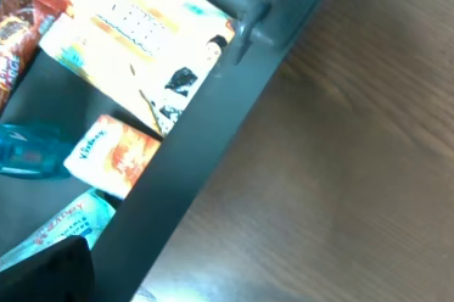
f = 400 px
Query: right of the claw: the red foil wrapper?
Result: no
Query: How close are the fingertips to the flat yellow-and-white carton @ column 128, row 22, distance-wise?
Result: around 0.303 metres
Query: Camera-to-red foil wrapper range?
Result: around 0.335 metres
